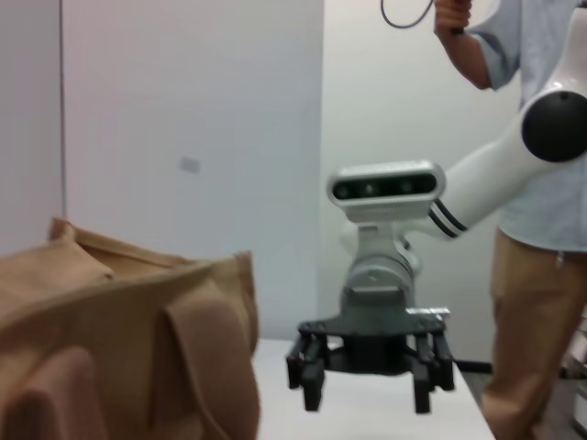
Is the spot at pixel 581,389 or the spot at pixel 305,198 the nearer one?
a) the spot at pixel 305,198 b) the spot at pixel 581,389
a)
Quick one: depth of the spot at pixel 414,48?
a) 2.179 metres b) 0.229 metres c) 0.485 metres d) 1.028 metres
a)
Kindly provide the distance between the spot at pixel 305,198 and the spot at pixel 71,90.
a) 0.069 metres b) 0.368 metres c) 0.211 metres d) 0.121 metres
b)
